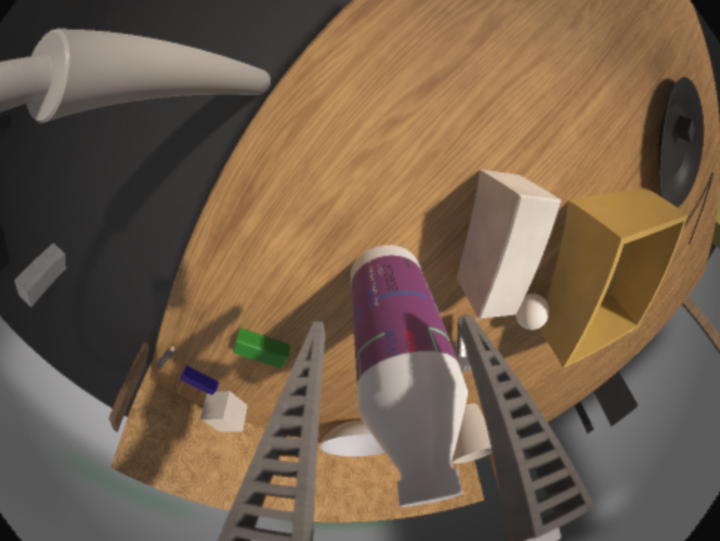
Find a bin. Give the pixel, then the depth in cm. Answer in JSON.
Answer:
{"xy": [594, 266], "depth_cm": 17.7}

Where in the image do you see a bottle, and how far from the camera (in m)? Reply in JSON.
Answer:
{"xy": [407, 373], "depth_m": 0.119}

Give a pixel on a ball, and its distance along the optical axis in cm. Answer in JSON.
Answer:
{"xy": [532, 312], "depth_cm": 23.5}

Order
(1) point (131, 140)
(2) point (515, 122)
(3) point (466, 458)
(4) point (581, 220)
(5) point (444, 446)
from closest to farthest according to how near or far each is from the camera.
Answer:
(5) point (444, 446) → (2) point (515, 122) → (4) point (581, 220) → (3) point (466, 458) → (1) point (131, 140)

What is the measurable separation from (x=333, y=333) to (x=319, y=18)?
888 millimetres

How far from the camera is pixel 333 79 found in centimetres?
13.9

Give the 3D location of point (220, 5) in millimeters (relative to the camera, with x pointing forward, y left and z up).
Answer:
(466, 443, 856)

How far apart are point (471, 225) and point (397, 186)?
7.0 cm

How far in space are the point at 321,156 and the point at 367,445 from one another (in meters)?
0.51

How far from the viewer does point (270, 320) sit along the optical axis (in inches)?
10.05

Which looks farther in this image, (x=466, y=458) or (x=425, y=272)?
(x=466, y=458)

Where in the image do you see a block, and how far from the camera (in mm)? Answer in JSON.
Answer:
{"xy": [505, 241], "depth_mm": 155}

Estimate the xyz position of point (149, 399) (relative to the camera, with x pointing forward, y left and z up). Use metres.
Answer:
(0.317, 0.357, -0.221)

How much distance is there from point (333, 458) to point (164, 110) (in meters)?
1.19

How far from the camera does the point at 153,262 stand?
1010 millimetres

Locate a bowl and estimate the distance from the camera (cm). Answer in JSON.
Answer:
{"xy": [352, 442], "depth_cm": 44.7}

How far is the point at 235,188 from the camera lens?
17.6 centimetres

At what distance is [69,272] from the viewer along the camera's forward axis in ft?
3.21

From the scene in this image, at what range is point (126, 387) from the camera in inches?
41.75

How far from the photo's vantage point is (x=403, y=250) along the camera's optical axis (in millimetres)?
213

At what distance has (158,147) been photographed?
2.379 ft

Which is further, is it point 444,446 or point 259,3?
point 259,3

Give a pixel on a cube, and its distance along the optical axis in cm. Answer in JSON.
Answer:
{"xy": [224, 412], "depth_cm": 31.2}
